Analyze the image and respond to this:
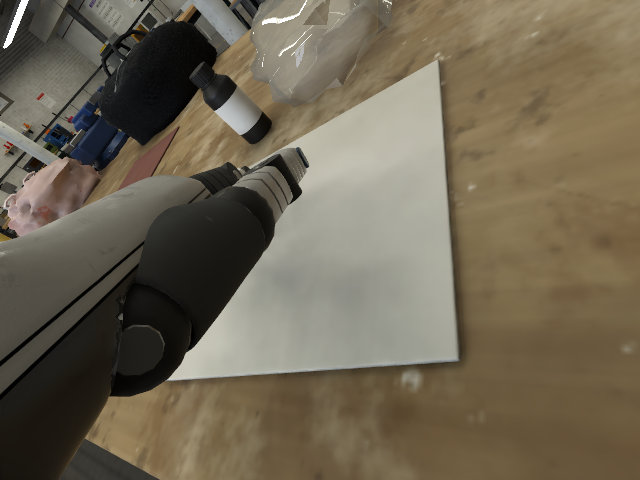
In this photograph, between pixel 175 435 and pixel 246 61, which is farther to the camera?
pixel 246 61

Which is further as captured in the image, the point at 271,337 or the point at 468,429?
the point at 271,337

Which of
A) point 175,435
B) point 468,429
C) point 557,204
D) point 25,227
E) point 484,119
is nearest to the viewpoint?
point 468,429

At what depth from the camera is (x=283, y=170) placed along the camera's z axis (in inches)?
7.43

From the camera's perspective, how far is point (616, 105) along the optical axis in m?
0.189

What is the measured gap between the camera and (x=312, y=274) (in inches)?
10.41

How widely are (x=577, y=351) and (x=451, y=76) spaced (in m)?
0.231

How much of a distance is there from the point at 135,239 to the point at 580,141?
8.44 inches

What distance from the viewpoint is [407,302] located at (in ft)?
0.656

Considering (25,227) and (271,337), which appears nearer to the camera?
(271,337)

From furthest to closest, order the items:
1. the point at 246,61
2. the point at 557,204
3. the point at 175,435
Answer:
the point at 246,61 → the point at 175,435 → the point at 557,204

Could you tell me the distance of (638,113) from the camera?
179 mm

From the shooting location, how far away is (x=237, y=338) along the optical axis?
0.919ft

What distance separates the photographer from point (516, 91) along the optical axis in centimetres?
23.9

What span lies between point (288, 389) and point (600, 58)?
0.885ft

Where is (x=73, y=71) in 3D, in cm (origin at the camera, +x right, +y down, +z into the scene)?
(-697.8, -477.0, 1028.5)

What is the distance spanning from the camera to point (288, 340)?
0.799ft

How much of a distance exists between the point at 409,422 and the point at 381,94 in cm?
28.1

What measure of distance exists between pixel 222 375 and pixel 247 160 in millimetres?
296

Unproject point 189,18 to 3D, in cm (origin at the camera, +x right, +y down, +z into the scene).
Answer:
(-147.7, -250.7, 411.2)

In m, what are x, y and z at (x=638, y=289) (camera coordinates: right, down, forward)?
(0.124, 0.019, 0.141)

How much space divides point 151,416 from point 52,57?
514.61 inches

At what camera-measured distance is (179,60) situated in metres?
0.970
